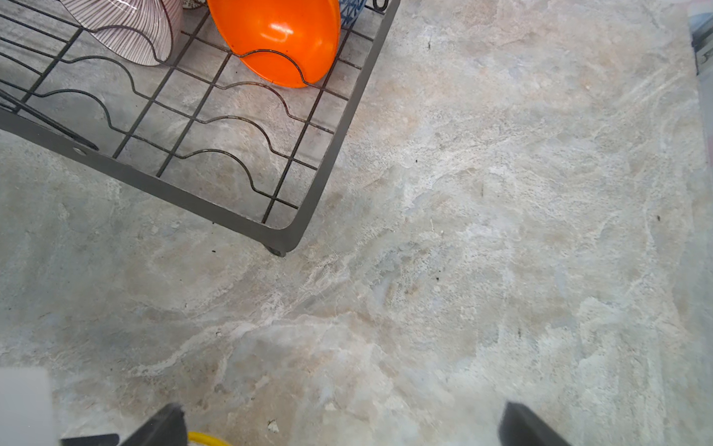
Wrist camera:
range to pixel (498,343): 276 millimetres.
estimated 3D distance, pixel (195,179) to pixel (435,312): 229 millimetres.
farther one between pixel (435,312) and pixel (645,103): Pixel (645,103).
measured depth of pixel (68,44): 303 millimetres.
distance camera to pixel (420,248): 292 millimetres.
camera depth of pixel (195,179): 283 millimetres.
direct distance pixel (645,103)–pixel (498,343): 307 millimetres.
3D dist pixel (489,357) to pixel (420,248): 99 millimetres.
